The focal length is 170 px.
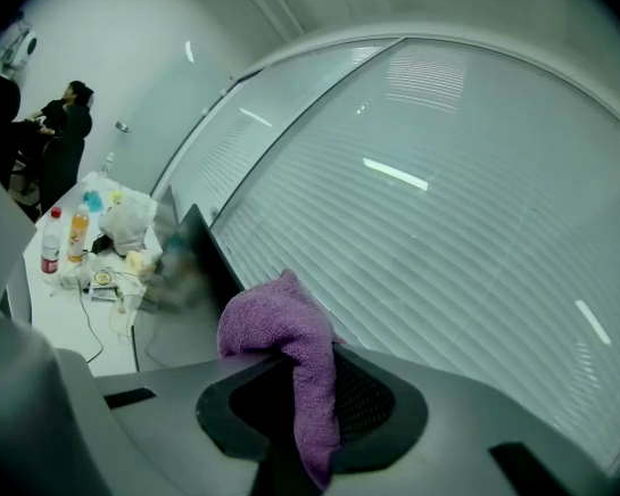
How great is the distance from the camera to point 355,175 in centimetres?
33.7

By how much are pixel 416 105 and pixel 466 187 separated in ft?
0.92

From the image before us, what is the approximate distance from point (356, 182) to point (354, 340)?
0.29 metres

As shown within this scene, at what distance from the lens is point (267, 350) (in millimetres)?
82

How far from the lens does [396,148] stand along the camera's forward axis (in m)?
0.31

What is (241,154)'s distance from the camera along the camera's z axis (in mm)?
600

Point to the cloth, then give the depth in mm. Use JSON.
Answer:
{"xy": [284, 327], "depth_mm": 82}

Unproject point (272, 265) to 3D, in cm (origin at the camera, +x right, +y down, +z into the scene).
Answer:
(-8.0, 3.8, 36.3)

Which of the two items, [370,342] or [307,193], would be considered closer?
[370,342]

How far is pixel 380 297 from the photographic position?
243 mm

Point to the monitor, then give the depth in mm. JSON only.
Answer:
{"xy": [199, 258], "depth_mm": 193}

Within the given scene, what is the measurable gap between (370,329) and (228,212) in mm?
497

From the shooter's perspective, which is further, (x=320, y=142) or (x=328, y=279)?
(x=320, y=142)

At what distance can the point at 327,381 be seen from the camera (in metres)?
0.08

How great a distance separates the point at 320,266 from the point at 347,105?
1.648 ft

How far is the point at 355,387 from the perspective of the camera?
0.222 ft

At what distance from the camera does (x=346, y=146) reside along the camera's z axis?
14.87 inches

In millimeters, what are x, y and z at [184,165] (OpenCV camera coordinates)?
(-903, -598, 1031)

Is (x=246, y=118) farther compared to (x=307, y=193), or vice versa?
(x=246, y=118)
